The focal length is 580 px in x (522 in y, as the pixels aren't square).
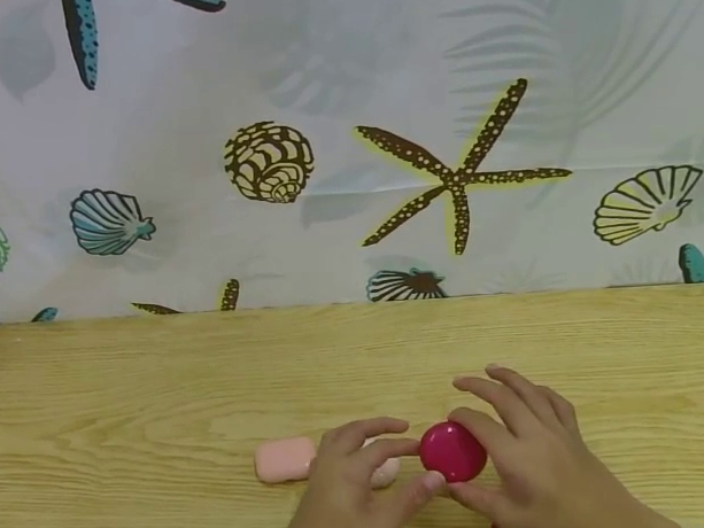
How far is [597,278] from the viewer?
0.689 meters

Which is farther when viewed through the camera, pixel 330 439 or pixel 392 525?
pixel 330 439

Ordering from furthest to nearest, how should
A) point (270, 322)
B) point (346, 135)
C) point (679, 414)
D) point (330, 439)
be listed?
point (270, 322)
point (679, 414)
point (346, 135)
point (330, 439)

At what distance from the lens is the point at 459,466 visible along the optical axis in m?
0.421

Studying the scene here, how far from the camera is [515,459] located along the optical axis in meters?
0.382

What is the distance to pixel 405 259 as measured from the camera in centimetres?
64.5

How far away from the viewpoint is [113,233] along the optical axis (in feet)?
1.830

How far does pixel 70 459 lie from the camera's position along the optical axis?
55.2cm

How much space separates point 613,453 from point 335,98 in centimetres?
43.4

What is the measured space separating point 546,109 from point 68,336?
58.7 centimetres

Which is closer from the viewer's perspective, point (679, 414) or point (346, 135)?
point (346, 135)

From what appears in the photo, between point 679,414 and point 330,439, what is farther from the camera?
point 679,414

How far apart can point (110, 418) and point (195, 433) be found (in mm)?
98

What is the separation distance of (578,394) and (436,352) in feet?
0.475

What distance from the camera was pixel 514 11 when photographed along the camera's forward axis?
1.473 ft

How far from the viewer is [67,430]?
573 mm

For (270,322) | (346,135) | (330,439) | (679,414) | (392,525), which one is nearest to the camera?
(392,525)

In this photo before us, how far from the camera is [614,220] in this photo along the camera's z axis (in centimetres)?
62.1

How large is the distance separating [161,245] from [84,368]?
19.3 cm

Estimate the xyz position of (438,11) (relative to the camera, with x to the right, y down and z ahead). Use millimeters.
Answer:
(60, -201, 442)

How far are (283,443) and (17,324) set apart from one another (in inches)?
16.03

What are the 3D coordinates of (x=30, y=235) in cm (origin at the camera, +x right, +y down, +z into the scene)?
(-33.4, -3.4, 56.8)

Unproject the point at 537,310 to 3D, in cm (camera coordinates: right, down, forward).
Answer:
(20.8, 6.0, 68.2)
